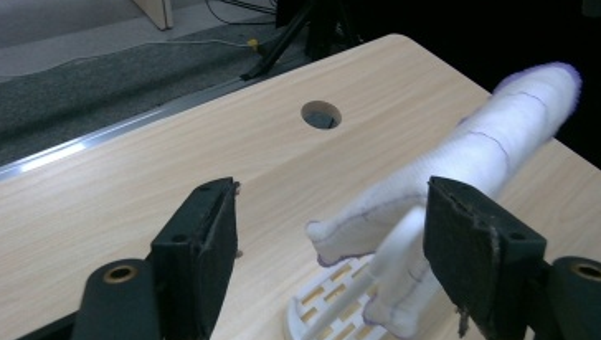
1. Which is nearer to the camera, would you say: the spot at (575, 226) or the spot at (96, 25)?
The spot at (575, 226)
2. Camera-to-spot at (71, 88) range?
1271 mm
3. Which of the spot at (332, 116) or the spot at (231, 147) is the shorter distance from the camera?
The spot at (231, 147)
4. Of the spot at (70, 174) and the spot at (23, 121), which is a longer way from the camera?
The spot at (23, 121)
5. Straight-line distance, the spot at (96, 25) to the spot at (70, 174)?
1490 mm
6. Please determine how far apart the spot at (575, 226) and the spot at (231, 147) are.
380 mm
